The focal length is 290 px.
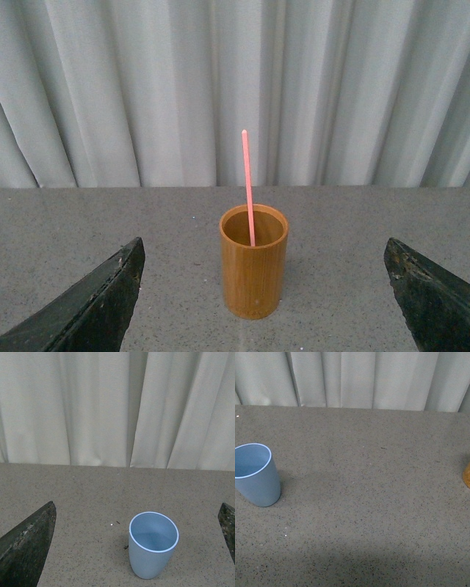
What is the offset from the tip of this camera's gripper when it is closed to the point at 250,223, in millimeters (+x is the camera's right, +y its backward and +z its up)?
(12, -276, -34)

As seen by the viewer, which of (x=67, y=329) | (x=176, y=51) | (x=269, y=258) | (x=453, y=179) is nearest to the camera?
(x=67, y=329)

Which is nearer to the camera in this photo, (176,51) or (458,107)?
(176,51)

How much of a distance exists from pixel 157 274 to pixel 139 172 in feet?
0.971

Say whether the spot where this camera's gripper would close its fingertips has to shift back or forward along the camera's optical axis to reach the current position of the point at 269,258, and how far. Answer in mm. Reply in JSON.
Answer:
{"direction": "forward", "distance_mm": 231}

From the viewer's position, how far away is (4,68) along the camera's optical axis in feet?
1.682

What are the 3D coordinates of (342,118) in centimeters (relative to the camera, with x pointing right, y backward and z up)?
(23.7, -64.3, 13.4)

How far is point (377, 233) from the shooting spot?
0.535m

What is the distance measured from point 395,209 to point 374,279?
0.215 metres

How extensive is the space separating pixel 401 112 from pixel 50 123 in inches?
28.96

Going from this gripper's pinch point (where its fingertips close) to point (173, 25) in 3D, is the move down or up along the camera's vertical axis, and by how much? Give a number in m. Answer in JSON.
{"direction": "up", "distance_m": 0.281}

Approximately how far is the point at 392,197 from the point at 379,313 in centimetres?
31.9

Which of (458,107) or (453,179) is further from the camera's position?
(453,179)

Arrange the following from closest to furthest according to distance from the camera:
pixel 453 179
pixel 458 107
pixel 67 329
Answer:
pixel 67 329, pixel 458 107, pixel 453 179

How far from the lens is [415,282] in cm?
8.4

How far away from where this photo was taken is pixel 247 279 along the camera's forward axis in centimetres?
34.7

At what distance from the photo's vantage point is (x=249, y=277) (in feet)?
1.128

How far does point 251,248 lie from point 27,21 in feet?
1.834

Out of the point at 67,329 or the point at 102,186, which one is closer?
the point at 67,329

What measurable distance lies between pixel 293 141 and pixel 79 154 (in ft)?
1.546

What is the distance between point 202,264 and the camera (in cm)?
46.9

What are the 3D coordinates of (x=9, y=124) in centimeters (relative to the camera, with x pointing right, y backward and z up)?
(-46.0, -58.9, 11.2)

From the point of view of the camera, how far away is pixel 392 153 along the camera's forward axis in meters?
0.678

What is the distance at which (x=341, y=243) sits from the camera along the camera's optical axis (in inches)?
20.13

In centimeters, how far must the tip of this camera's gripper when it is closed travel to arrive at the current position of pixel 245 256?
23.5

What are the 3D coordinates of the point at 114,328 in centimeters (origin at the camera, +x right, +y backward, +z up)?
(-3.3, -8.0, -4.1)

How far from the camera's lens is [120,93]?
563mm
